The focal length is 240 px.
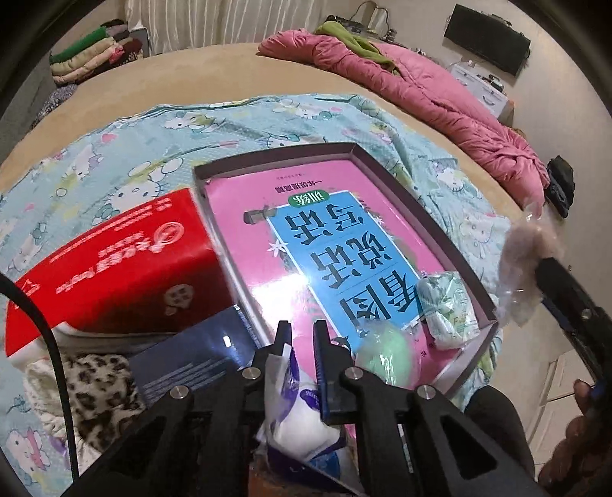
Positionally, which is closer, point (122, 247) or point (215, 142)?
point (122, 247)

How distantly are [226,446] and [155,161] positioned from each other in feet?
1.131

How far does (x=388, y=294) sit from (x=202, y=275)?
166 millimetres

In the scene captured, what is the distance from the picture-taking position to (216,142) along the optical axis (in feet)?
0.979

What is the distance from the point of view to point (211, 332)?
11.0cm

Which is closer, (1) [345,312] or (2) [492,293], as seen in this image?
(1) [345,312]

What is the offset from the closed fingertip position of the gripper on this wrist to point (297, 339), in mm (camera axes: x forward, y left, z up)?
(42, 4, -20)

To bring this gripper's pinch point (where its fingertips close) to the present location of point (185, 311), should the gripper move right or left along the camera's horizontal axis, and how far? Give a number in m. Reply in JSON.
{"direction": "left", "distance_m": 0.063}

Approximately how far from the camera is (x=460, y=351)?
190 millimetres

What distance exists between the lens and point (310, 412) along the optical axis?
72mm

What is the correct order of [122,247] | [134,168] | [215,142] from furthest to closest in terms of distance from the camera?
[215,142], [134,168], [122,247]

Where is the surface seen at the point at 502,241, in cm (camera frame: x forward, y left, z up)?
(28.9, -33.3, 4.4)

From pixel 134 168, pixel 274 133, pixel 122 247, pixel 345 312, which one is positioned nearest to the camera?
pixel 122 247

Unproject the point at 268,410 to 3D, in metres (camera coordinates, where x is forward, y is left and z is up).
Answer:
(0.066, 0.011, -0.047)

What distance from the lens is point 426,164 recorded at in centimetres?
35.4

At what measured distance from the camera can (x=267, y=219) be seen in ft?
0.738

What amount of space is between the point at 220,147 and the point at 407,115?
0.571 metres

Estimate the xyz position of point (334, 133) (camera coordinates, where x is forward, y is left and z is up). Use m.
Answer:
(0.363, -0.054, 0.234)

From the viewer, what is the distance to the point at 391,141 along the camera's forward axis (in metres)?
0.390

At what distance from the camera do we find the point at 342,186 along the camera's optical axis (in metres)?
0.277

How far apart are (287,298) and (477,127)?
2.485 ft

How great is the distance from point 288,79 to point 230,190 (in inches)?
21.61

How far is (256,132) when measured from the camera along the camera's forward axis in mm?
320

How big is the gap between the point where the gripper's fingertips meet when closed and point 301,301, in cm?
5.9

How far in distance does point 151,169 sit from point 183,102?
25.1 centimetres

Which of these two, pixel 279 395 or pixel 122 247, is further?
pixel 122 247

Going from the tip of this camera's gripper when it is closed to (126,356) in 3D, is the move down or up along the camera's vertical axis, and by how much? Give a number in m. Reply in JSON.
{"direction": "down", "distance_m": 0.018}
